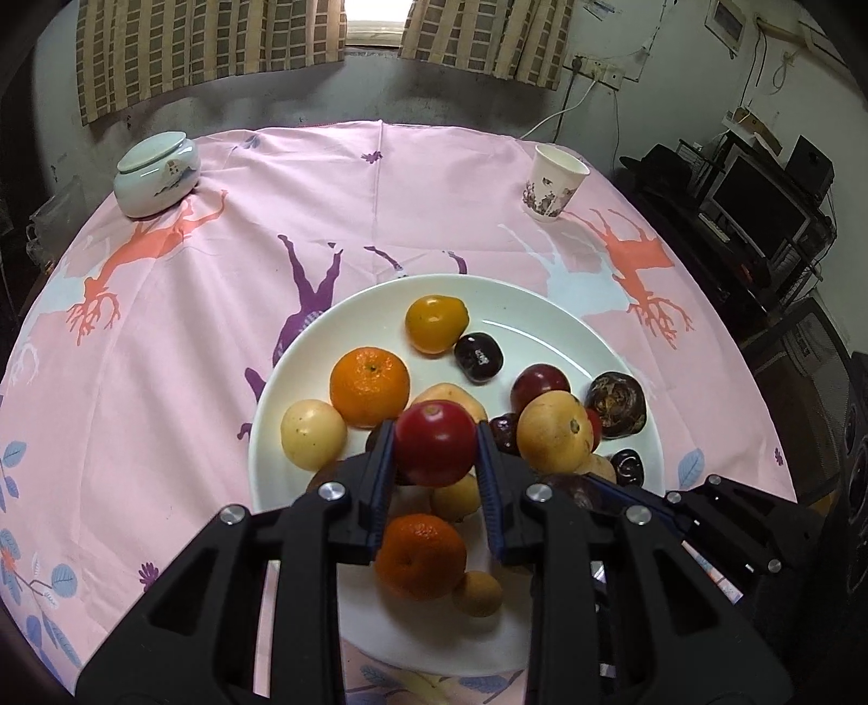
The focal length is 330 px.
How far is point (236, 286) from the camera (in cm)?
24.8
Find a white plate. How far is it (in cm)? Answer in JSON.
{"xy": [535, 334], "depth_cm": 24.6}
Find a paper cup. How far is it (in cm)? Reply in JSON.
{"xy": [559, 172], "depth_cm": 32.2}
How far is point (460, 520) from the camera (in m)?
0.161
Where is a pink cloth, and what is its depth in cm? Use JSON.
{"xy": [155, 334], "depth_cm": 20.4}
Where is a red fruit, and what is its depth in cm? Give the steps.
Pixel: (435, 434)
Edges: (394, 443), (476, 443)
Apparent size = 476 - 394 = 82 px
Actual size: about 2.8 cm
Distance = focal length * actual size / apparent size = 330 * 2.8 / 82 = 11.3 cm
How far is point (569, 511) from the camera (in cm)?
6.9
